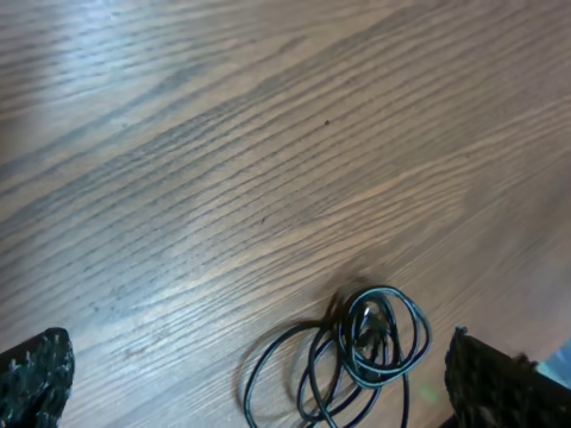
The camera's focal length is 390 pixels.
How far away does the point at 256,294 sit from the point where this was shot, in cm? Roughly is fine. 27
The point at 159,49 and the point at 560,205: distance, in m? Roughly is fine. 0.50
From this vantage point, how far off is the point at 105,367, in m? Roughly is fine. 0.23
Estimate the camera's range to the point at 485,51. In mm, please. 322
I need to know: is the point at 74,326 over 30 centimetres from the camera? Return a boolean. False
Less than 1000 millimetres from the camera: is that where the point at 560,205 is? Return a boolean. True
